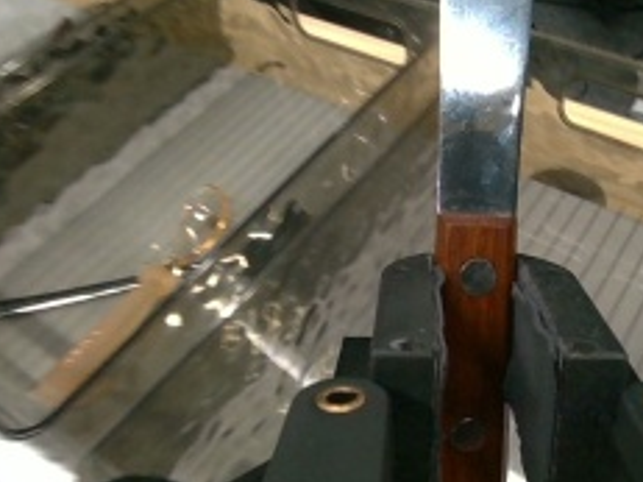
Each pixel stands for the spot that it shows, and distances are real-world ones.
straight-line distance point (491, 268) to point (477, 149) = 1.8 cm
depth to point (544, 371) = 7.2 cm
est. distance point (160, 402) to point (59, 441) = 3.2 cm
estimated depth of point (318, 377) = 26.8 cm
